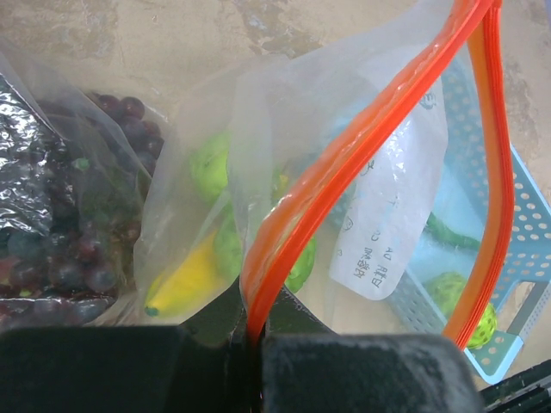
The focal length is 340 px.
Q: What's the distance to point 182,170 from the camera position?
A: The range from the camera to point 182,170 is 29.6 centimetres.
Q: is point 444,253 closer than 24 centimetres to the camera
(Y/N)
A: N
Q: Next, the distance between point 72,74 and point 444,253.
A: Straight-line distance, point 72,74 to point 444,253: 43.4 centimetres.
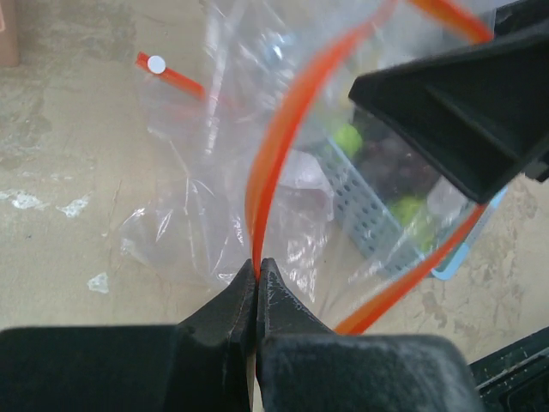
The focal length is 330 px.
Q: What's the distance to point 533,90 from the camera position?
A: The range from the camera to point 533,90 is 11.7 centimetres.
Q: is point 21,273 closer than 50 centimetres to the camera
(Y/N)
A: Y
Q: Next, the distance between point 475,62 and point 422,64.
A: Straight-line distance, point 475,62 to point 422,64: 2.0 centimetres.
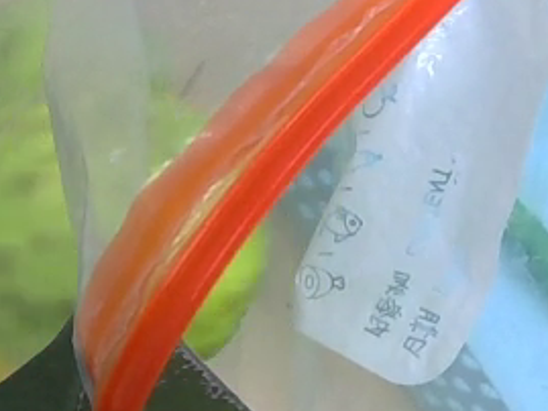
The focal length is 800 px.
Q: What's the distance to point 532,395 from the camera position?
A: The range from the camera to point 532,395 is 42.7 centimetres.
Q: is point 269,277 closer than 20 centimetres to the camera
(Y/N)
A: N
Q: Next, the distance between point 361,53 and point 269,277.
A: Straight-line distance, point 361,53 to point 269,277: 28.0 centimetres.
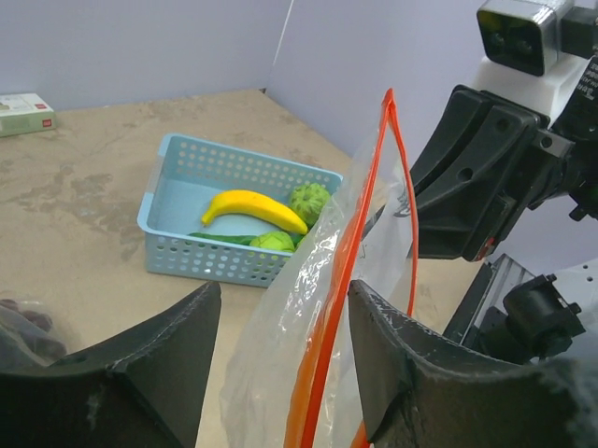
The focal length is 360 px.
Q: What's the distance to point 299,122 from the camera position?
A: The range from the camera to point 299,122 is 90.9 centimetres.
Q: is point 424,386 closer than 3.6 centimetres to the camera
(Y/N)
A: N
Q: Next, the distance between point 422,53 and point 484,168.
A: Straight-line distance, point 422,53 to point 484,168: 63.0 centimetres.
